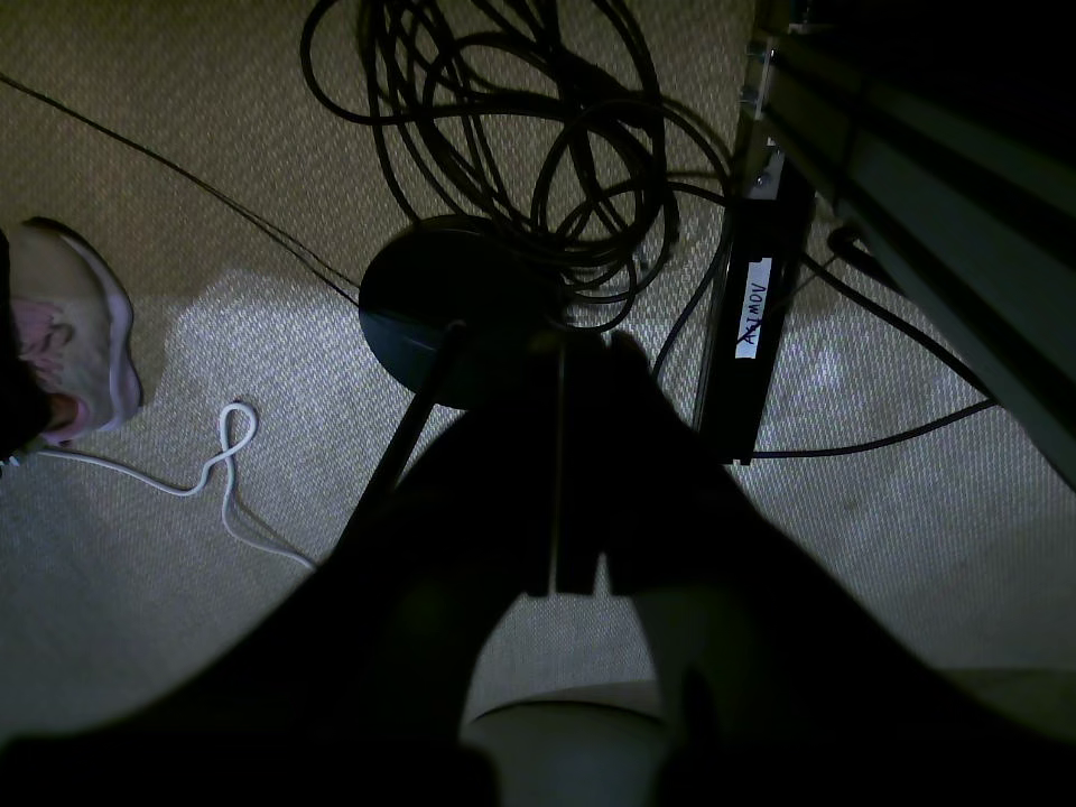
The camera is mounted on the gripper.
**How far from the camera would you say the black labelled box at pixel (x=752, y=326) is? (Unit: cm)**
75.7 cm

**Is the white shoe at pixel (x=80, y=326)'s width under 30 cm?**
yes

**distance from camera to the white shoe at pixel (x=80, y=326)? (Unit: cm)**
80.3 cm

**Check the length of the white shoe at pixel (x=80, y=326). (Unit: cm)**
29.5 cm

